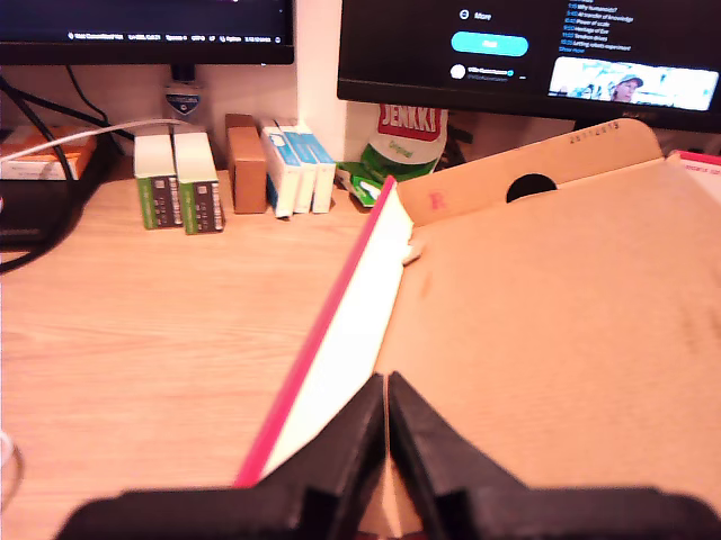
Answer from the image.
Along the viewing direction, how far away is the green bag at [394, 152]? 57.8cm
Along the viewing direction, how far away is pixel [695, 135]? 61.6cm
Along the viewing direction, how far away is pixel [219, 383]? 30.3cm
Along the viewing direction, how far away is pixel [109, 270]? 39.4cm
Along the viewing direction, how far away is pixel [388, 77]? 46.0cm
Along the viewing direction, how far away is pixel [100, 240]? 43.1cm
